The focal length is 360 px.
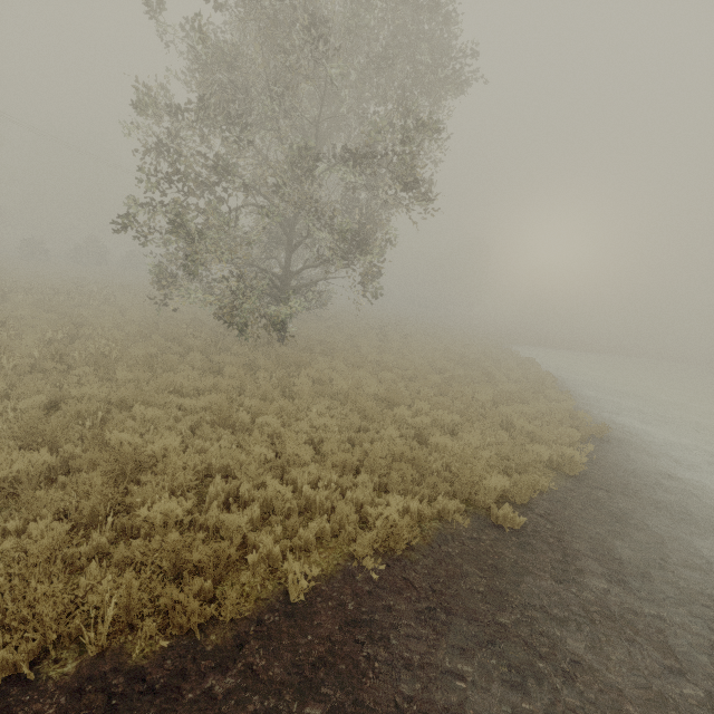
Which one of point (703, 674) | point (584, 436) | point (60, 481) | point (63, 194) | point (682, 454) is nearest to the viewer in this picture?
point (703, 674)

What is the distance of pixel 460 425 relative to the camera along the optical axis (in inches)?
404

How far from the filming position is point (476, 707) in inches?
144

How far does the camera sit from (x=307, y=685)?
358 centimetres

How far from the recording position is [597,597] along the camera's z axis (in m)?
5.40

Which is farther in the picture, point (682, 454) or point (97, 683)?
point (682, 454)

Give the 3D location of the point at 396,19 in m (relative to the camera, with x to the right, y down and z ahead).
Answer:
(1.29, -11.03, 11.66)

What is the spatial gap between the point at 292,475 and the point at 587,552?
547cm

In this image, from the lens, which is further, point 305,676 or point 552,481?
point 552,481

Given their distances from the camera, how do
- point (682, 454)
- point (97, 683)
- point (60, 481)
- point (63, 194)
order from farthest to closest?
point (63, 194) > point (682, 454) > point (60, 481) > point (97, 683)

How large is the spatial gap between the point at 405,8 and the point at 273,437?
49.0ft

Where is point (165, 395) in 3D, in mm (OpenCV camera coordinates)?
(-4547, 915, 8484)

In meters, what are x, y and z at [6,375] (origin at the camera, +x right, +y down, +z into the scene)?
(-8.39, 0.44, 8.54)

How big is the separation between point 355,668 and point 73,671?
2710 millimetres

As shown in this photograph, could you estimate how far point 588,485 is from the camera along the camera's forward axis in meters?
8.92

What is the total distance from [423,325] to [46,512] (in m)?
33.6

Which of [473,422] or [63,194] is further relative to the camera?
[63,194]

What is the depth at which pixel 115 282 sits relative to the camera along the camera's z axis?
92.3 ft

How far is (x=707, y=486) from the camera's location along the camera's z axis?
10.3 meters

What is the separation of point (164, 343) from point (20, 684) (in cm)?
1243
